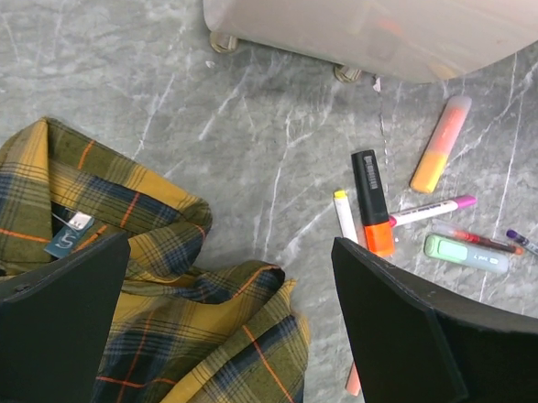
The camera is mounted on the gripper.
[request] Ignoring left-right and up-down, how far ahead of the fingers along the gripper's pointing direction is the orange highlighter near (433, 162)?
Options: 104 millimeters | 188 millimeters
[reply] 188 millimeters
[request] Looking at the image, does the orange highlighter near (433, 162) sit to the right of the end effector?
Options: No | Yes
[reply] Yes
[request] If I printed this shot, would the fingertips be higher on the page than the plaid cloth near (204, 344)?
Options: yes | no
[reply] yes
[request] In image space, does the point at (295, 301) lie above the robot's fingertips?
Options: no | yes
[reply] no
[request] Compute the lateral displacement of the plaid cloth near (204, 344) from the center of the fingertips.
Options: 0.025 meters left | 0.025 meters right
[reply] 0.025 meters left
